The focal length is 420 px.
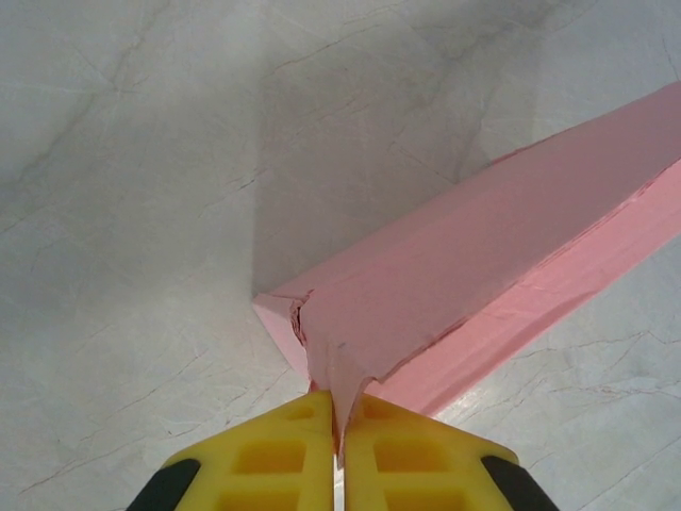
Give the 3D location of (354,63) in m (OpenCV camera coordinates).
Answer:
(0.011, -0.102, 0.219)

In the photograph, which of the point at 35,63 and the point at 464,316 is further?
the point at 35,63

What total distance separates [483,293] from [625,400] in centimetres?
23.7

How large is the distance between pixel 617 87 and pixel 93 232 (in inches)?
12.48

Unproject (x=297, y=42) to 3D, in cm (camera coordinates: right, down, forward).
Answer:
(-1.9, -10.9, 21.2)

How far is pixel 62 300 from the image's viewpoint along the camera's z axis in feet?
0.575

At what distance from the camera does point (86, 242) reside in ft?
0.588

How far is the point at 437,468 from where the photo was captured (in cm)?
6.6

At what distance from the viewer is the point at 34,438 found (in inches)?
6.65

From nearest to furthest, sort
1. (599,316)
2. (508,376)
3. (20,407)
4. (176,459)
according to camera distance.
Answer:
(176,459) < (20,407) < (508,376) < (599,316)

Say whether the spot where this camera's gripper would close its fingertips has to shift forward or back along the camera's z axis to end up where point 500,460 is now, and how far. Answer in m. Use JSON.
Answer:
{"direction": "back", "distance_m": 0.031}

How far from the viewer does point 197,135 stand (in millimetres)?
195

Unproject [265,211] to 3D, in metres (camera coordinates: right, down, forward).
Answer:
(-0.033, -0.022, 0.201)

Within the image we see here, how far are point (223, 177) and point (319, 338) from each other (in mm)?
119

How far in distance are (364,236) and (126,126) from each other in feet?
0.402

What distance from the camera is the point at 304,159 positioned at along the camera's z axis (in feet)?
0.683

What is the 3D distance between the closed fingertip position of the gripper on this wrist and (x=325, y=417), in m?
0.018

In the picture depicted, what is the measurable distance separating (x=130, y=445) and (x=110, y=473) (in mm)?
13

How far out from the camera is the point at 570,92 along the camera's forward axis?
0.843 ft

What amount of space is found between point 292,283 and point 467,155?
0.122 metres

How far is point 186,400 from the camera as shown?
18.5 centimetres

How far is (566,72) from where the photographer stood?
10.12 inches

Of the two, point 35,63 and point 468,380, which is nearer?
point 468,380

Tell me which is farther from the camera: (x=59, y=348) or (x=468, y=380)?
(x=59, y=348)

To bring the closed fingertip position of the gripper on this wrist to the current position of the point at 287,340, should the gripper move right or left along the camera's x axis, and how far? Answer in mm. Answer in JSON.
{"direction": "left", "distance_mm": 22}

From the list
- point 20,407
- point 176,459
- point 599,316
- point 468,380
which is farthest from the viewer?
point 599,316

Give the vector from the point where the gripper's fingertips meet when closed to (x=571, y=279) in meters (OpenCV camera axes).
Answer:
(0.070, -0.028, 0.031)
